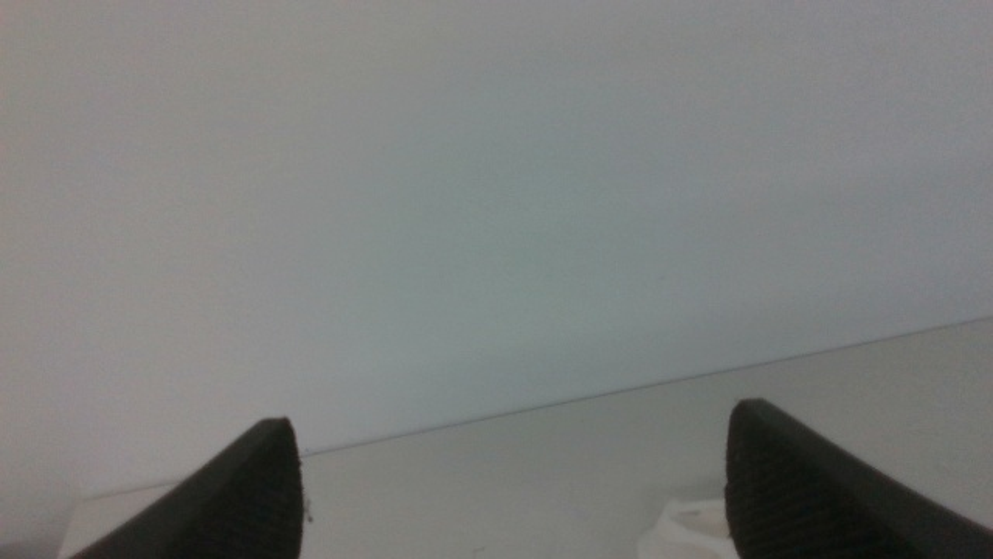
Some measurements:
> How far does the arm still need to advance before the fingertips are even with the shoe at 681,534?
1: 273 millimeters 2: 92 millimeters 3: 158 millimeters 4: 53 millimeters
1
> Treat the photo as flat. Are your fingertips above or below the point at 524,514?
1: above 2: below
1
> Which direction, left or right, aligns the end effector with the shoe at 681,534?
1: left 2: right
2
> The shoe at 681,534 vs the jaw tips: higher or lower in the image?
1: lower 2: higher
1
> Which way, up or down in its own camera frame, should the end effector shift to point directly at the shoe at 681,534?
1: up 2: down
2
